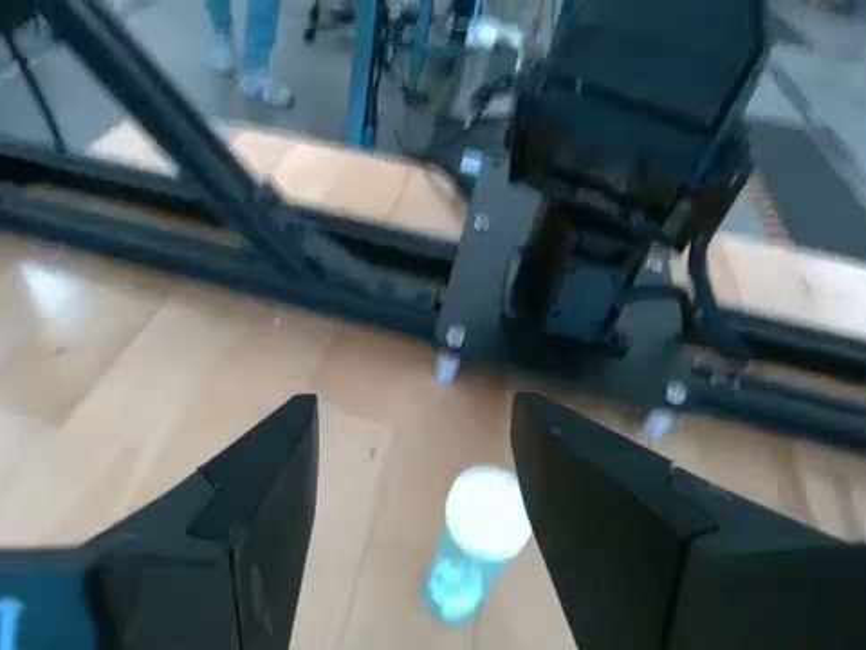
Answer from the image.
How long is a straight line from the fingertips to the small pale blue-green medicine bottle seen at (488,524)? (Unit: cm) 8
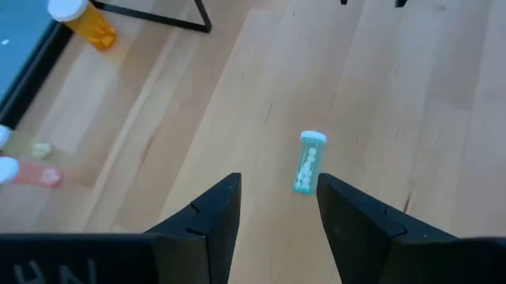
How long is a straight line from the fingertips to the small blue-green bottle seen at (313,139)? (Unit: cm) 17
